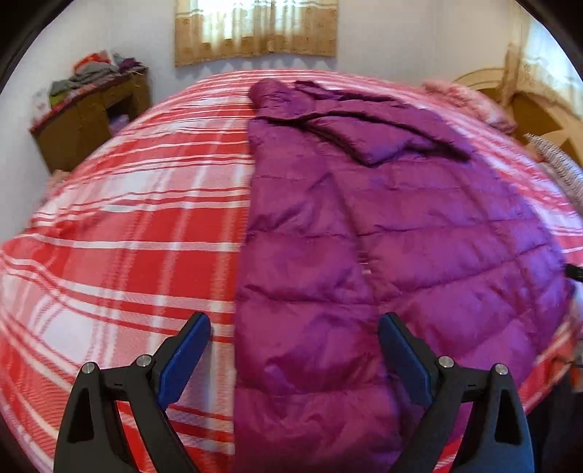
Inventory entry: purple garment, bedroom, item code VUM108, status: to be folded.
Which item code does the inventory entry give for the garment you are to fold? VUM108
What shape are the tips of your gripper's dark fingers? The tips of the dark fingers are rounded.
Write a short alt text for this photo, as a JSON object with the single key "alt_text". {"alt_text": "A purple garment laid out on a bed with a red and white striped cover, with dark gripper fingers in the foreground."}
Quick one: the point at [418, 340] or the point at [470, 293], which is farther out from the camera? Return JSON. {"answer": "point at [470, 293]"}
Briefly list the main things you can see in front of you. Purple garment, striped bedding, wooden furniture, curtained window
